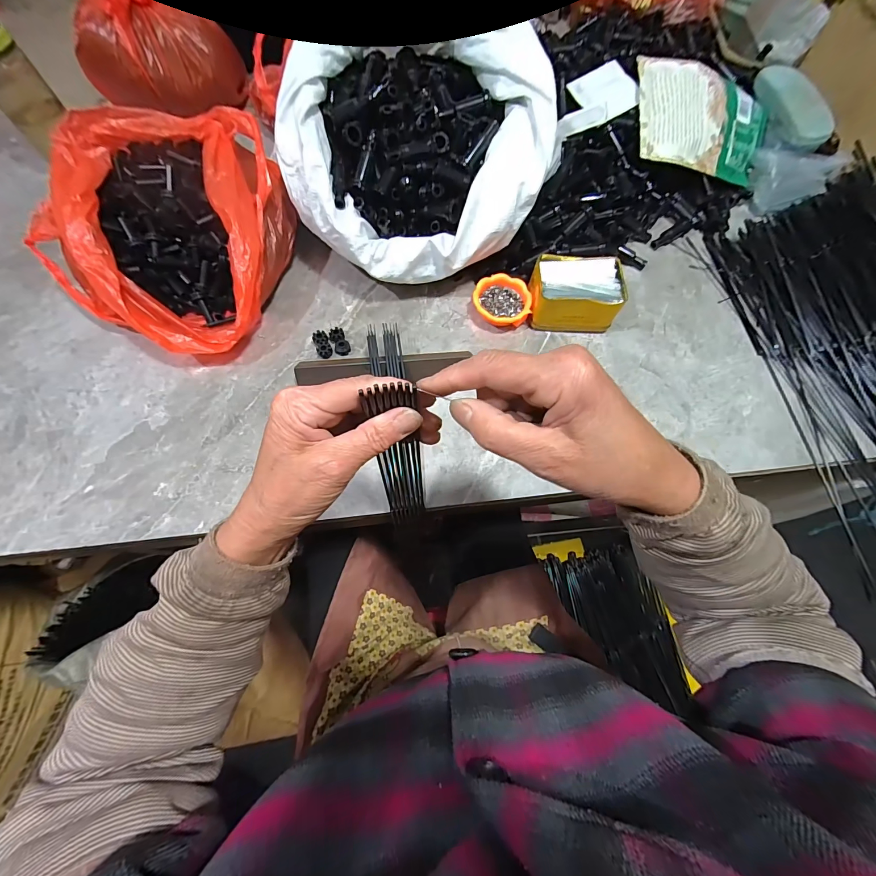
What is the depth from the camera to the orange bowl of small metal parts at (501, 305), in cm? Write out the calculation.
Opposite edges: (471, 301), (532, 301)
Real size across the view ≈ 8.2 cm
Apparent size = 532 − 471 = 61 px
Focal length ≈ 370 px
Distance = focal length × real size / apparent size = 370 × 8.2 / 61 = 49.7 cm
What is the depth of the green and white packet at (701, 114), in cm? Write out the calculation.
Opposite edges: (638, 58), (746, 187)
Real size across the view ≈ 25.6 cm
Apparent size = √((746 − 638)² + (187 − 58)²) = 168 px
Distance = focal length × real size / apparent size = 370 × 25.6 / 168 = 56.4 cm
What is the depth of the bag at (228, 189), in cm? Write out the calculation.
Opposite edges: (26, 232), (296, 230)
Real size across the view ≈ 33.4 cm
Apparent size = √((296 − 26)² + (232 − 230)²) = 270 px
Distance = focal length × real size / apparent size = 370 × 33.4 / 270 = 45.8 cm
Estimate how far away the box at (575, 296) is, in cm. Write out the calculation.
Opposite edges: (530, 291), (627, 292)
Real size across the view ≈ 12.9 cm
Apparent size = √((627 − 530)² + (292 − 291)²) = 97 px
Distance = focal length × real size / apparent size = 370 × 12.9 / 97 = 49.2 cm
